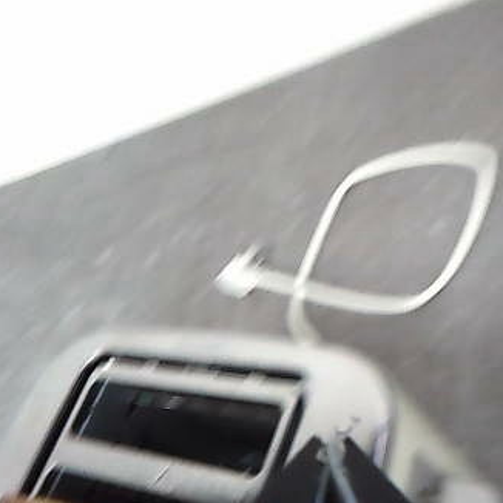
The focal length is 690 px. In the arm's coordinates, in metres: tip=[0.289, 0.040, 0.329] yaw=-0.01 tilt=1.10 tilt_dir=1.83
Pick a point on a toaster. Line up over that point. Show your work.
Toaster: at (346, 395)
Spot straight below the gripper: below the picture
Offset right in the picture ≈ -0.065 m
Offset up in the picture ≈ 0.101 m
Picture right, in the arm's axes = (cos(yaw), sin(yaw)) = (cos(-0.01), sin(-0.01)) = (1.000, -0.010)
Picture up, in the arm's axes = (-sin(yaw), cos(yaw)) = (0.010, 1.000)
Move = offset right × picture right + offset up × picture up = -0.065 × (1.000, -0.010) + 0.101 × (0.010, 1.000) = (-0.064, 0.102) m
New position = tip + move = (0.289, 0.040) + (-0.064, 0.102) = (0.225, 0.142) m
Distance to move = √((-0.064)² + 0.102²) = 0.120 m
Lined up before the move (within 0.02 m)? 0.120 ≥ 0.02, so no
